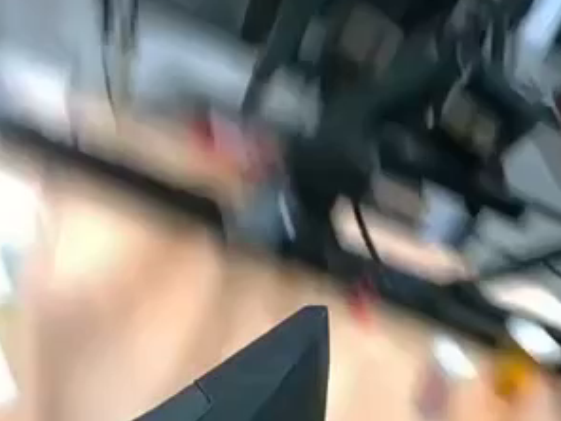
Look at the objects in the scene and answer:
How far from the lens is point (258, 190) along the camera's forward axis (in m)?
0.706

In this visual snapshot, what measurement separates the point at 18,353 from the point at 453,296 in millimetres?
408

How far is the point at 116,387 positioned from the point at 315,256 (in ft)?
0.844

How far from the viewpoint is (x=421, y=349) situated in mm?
591

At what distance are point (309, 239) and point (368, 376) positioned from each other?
169mm

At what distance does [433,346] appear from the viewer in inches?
23.71

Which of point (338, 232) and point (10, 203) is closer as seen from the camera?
point (10, 203)

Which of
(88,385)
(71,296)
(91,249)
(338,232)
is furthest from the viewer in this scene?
(338,232)

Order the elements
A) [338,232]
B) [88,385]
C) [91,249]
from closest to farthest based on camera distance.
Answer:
1. [88,385]
2. [91,249]
3. [338,232]

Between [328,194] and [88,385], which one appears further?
[328,194]

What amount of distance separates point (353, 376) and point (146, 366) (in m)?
0.172

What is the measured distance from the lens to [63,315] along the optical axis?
499 millimetres

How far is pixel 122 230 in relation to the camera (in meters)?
0.612

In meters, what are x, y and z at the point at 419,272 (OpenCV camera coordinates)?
(0.158, 0.070, 0.679)

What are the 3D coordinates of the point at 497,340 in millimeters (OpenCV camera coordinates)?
(231, 139, 624)

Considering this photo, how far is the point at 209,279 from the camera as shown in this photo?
589 mm

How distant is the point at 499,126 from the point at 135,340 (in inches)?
12.78

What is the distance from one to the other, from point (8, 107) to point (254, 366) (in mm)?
704

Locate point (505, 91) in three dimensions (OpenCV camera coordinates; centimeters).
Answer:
(11.7, -6.2, 30.6)

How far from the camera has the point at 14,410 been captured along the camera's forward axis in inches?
14.42

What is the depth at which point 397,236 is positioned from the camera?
76.3 centimetres

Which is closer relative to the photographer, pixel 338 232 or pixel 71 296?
pixel 71 296

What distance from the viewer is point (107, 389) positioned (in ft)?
1.480
